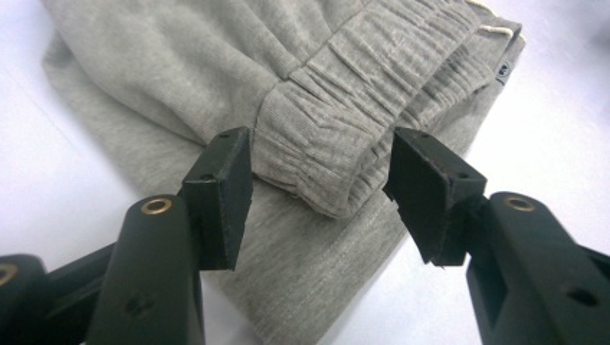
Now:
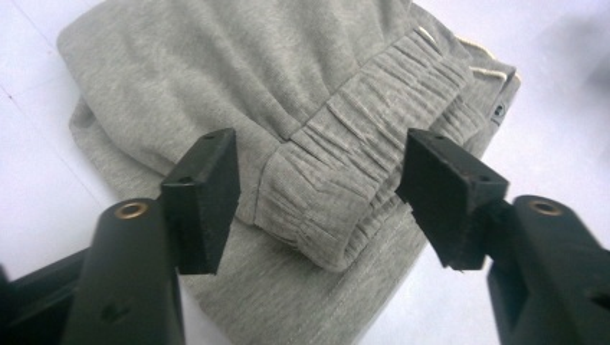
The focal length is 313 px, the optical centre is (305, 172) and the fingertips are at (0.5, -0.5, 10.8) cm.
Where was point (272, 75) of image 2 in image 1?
[269, 11]
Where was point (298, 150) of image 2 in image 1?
[298, 89]
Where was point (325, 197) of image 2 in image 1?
[329, 133]
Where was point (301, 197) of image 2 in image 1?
[302, 134]
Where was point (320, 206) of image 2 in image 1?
[323, 142]
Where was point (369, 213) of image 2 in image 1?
[372, 162]
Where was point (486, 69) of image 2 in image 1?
[492, 26]
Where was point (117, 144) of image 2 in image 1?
[96, 82]
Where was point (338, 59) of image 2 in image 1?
out of view
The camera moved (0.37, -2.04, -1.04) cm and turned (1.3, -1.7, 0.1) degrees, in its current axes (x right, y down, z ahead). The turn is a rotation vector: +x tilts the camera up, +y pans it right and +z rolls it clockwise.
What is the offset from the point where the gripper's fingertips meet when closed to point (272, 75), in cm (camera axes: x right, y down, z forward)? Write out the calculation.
Match in image 1: (269, 11)
Lens distortion: small
Without the rotation = (269, 11) rotated by (-1.3, 1.7, -0.1) degrees = (278, 20)
Disparity in y = 20 - 75 = -55 px
Pixels from centre = 20 - 172 = -152 px
Depth = (focal length * move down - pixels from centre * move ahead) / disparity = (313 * (-2.04) - (-152) * (-1.04)) / (-55) = (-638.52 - 158.08) / (-55) = -796.6 / (-55) = 14.5 cm
Right of the camera = (x - centre x) * depth / focal length = (272 - 305) * 14.5 / 313 = -1.5 cm
Down from the camera = (y - centre y) * depth / focal length = (75 - 172) * 14.5 / 313 = -4.5 cm
Offset = (right, down, depth) - fingertips = (-1.5, -4.5, 14.5) - (0.5, -0.5, 10.8) = (-2.0, -4.0, 3.7) cm
Between the fingers? no
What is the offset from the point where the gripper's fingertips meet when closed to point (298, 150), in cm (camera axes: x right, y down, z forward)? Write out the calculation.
Match in image 1: (298, 89)
Lens distortion: small
Without the rotation = (298, 89) rotated by (-1.3, 1.7, -0.1) degrees = (307, 97)
Disparity in y = 97 - 150 = -53 px
Pixels from centre = 97 - 172 = -75 px
Depth = (focal length * move down - pixels from centre * move ahead) / disparity = (313 * (-2.04) - (-75) * (-1.04)) / (-53) = (-638.52 - 78) / (-53) = -716.52 / (-53) = 13.5 cm
Right of the camera = (x - centre x) * depth / focal length = (298 - 305) * 13.5 / 313 = -0.3 cm
Down from the camera = (y - centre y) * depth / focal length = (150 - 172) * 13.5 / 313 = -0.9 cm
Offset = (right, down, depth) - fingertips = (-0.3, -0.9, 13.5) - (0.5, -0.5, 10.8) = (-0.8, -0.4, 2.7) cm
Between the fingers? no
